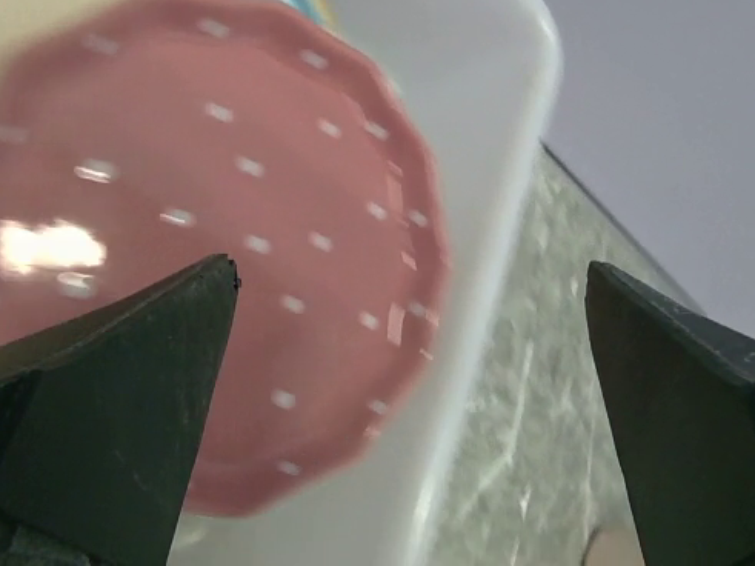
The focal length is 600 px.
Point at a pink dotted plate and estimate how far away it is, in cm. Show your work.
Pixel: (185, 126)
Endpoints: (0, 80), (411, 381)
Size in pixels = √((411 - 0)² + (381 - 80)²) = 509 px
Actual size ≈ 19.3 cm
Depth = focal length · actual size / size in pixels = 600 · 19.3 / 509 = 22.8 cm
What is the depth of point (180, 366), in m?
0.116
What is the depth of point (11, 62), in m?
0.192
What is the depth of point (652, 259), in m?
0.698
